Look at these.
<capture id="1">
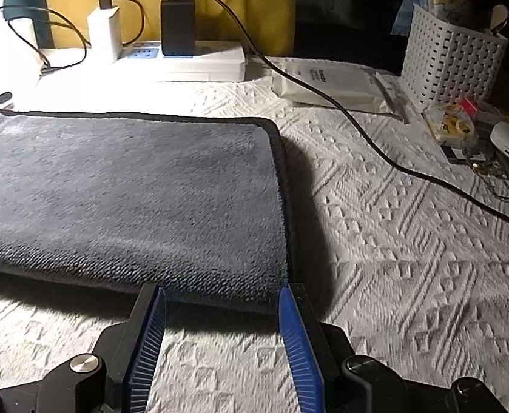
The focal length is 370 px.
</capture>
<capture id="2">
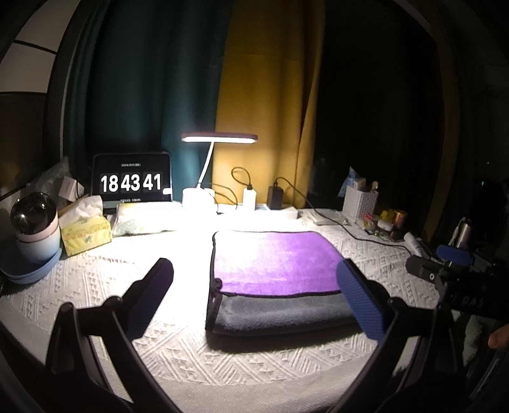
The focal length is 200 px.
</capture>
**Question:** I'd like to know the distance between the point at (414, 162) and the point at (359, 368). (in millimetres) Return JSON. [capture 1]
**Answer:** {"result_mm": 293}

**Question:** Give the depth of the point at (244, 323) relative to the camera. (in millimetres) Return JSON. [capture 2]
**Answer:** {"result_mm": 219}

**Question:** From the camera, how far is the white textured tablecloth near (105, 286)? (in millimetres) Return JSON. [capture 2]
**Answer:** {"result_mm": 239}

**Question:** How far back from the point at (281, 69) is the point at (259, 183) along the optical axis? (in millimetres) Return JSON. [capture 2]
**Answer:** {"result_mm": 164}

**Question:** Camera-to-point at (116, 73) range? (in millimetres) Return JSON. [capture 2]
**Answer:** {"result_mm": 390}

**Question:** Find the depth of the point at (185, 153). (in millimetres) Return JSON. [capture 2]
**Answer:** {"result_mm": 551}

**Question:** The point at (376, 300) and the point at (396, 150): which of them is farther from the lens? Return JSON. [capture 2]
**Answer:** {"result": "point at (396, 150)"}

